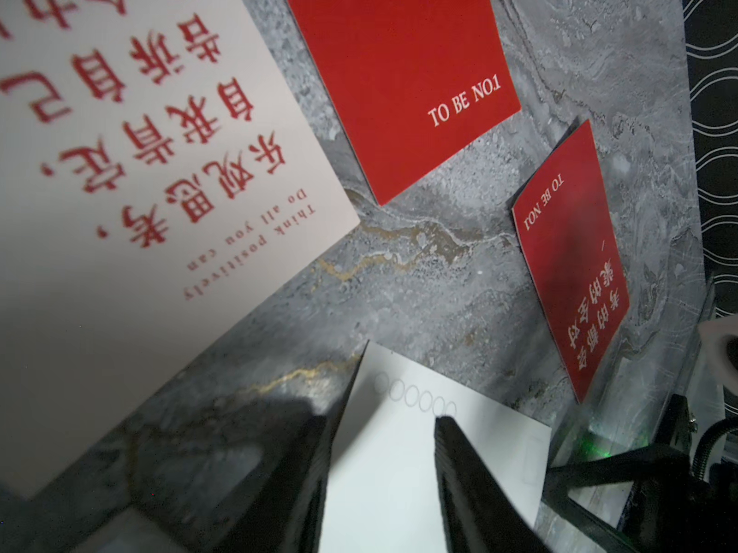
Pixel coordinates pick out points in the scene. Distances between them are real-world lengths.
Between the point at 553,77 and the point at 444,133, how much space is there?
0.090 metres

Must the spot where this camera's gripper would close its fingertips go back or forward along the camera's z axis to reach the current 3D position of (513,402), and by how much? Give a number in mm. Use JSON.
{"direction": "forward", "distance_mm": 54}

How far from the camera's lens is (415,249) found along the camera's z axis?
0.111 m

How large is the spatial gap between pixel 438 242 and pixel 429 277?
1.3cm

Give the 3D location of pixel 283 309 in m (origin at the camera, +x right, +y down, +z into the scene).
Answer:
(-0.023, 0.008, 0.087)

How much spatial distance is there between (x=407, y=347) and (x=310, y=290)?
0.042 metres

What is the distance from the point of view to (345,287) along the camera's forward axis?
97 millimetres

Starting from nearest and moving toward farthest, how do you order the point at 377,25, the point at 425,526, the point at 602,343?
the point at 377,25 < the point at 425,526 < the point at 602,343

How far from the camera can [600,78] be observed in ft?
0.587

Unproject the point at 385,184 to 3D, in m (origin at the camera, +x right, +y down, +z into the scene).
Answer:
(0.006, -0.029, 0.101)

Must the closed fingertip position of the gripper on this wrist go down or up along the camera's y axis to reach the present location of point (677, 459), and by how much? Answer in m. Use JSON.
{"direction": "down", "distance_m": 0.047}

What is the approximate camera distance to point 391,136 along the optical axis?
3.98 inches

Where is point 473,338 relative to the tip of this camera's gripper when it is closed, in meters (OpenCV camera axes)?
(0.040, -0.021, 0.034)

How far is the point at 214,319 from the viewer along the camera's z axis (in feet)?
0.257

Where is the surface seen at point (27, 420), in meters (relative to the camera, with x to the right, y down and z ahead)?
(-0.064, 0.026, 0.063)

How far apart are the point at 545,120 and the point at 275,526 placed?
183mm

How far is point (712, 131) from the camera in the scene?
0.334 metres

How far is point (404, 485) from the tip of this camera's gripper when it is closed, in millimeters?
33

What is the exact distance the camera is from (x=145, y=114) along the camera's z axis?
0.221ft

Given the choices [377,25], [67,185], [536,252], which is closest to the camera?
[67,185]

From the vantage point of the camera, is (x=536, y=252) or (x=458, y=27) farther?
(x=536, y=252)

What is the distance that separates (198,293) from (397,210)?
6.4cm

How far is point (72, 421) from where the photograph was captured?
0.066 m

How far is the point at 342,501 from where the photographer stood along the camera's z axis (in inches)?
4.03

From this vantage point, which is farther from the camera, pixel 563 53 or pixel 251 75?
pixel 563 53

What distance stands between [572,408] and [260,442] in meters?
0.184

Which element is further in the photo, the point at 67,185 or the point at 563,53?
the point at 563,53
